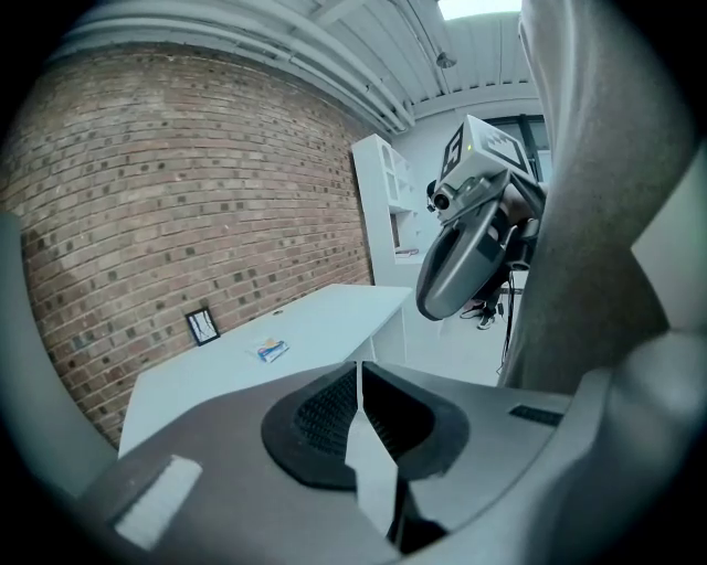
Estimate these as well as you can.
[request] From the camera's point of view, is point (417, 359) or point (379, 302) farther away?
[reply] Point (417, 359) is farther.
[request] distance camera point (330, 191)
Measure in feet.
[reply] 4.0 ft, roughly.
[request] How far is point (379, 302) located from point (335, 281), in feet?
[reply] 2.0 ft or so.
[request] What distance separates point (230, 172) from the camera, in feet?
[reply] Somewhere near 2.1 ft.
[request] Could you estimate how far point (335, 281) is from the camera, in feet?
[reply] About 4.2 ft from the camera.
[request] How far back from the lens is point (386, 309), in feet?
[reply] That's 2.2 ft.
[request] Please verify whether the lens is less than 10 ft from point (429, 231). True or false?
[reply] True.
